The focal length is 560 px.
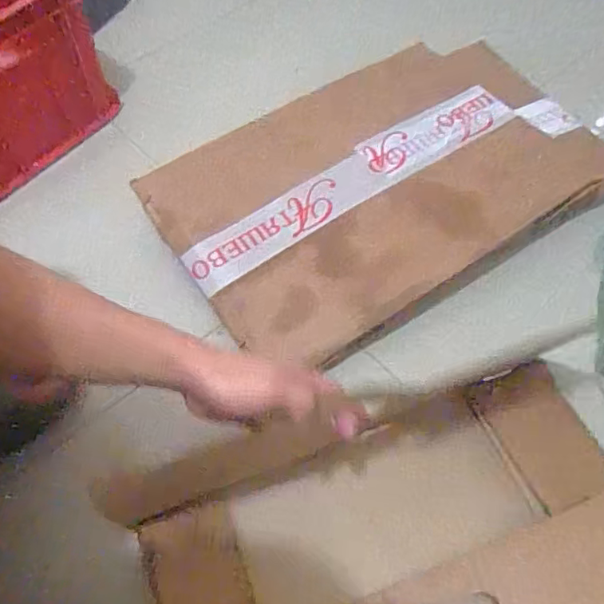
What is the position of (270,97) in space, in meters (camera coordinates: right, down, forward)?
(-0.059, -0.370, 0.994)

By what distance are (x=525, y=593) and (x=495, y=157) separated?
57.2 cm

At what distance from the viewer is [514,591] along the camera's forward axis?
0.57 meters

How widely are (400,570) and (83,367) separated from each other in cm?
39.2

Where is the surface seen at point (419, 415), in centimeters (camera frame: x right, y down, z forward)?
(13.5, 13.1, 66.5)

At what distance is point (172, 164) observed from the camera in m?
0.82

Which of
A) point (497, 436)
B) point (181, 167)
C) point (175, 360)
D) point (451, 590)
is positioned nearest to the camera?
point (175, 360)

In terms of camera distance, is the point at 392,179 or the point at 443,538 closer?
the point at 443,538

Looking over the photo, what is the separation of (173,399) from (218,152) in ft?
1.36

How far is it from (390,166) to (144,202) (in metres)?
0.37

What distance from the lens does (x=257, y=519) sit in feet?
1.98

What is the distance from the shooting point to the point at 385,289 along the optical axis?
2.372 ft

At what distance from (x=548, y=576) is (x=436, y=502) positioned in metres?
0.12

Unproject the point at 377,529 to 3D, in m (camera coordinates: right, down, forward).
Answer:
(0.080, 0.243, 0.609)

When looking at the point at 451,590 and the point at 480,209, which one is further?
the point at 480,209

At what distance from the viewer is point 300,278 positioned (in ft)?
2.43

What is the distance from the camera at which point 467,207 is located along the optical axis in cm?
77.2

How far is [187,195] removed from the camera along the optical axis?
833 millimetres

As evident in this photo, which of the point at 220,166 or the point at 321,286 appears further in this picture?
the point at 220,166

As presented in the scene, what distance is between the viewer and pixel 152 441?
0.60 meters

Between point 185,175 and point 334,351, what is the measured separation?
13.95 inches

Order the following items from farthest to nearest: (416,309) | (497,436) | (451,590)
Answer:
(416,309), (497,436), (451,590)

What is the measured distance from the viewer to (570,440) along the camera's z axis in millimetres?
650
